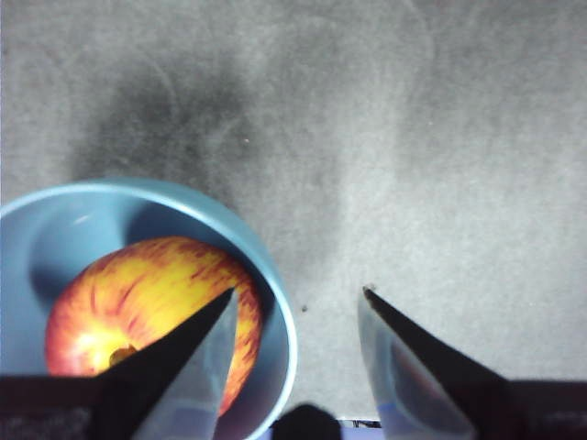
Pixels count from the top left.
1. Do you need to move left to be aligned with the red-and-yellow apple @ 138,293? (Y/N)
Y.
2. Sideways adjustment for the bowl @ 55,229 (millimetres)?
100 mm left, more or less.
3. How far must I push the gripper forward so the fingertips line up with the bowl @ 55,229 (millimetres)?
Approx. 42 mm.
